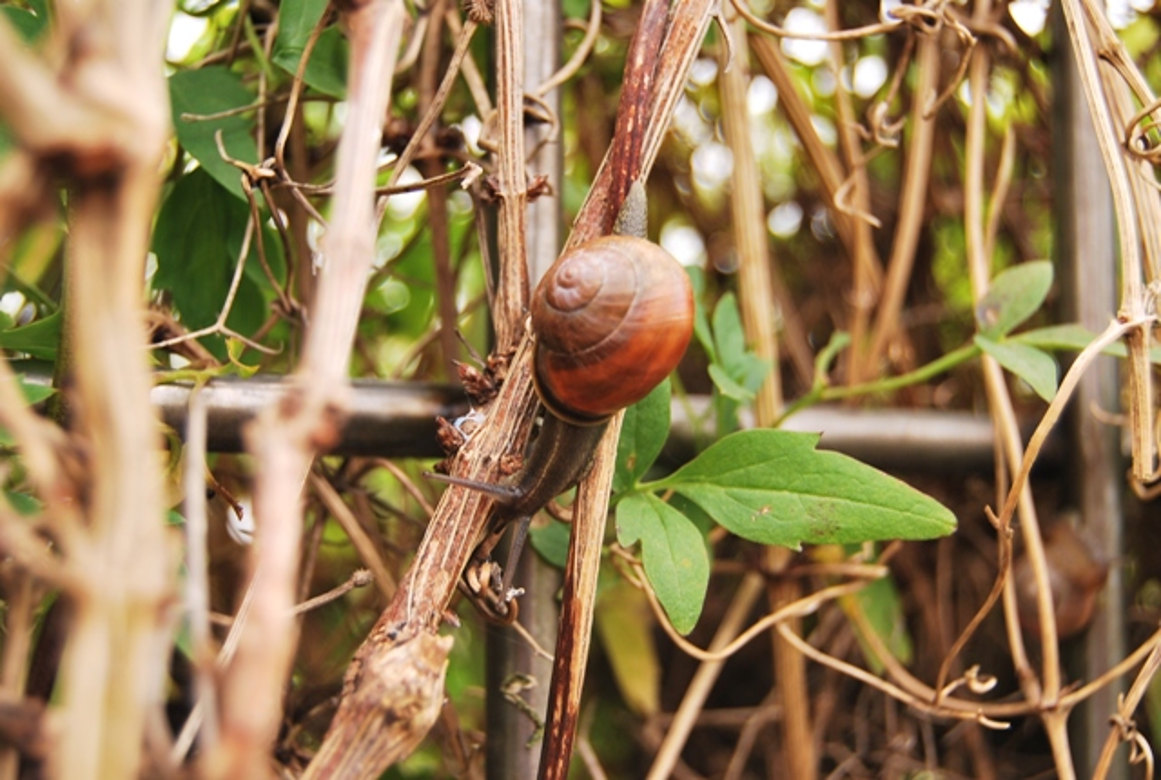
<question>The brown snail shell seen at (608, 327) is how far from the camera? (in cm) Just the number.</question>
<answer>14.5</answer>
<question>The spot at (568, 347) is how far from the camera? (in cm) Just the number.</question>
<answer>14.0</answer>
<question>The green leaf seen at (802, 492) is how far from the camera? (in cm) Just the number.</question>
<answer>15.6</answer>
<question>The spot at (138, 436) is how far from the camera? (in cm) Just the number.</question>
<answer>9.5</answer>
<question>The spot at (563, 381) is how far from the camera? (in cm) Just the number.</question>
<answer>14.0</answer>
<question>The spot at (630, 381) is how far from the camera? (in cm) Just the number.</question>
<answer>14.7</answer>
